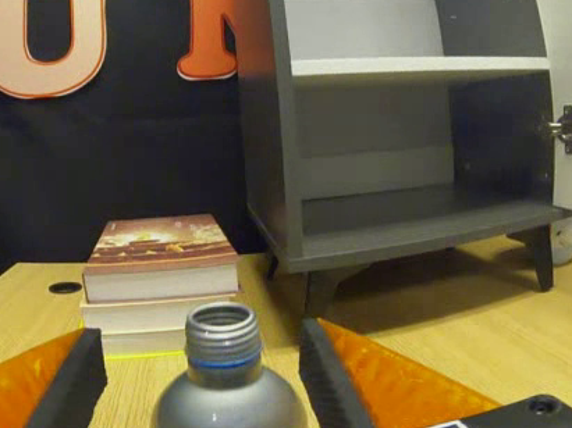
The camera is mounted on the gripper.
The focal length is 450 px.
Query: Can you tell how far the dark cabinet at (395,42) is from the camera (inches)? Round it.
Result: 28
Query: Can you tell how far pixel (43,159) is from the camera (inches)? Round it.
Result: 31
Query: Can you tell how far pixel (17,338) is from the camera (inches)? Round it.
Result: 19
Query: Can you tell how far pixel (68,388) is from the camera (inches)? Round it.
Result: 4
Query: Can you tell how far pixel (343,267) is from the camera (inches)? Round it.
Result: 21
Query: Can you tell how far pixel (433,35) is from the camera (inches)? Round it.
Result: 28
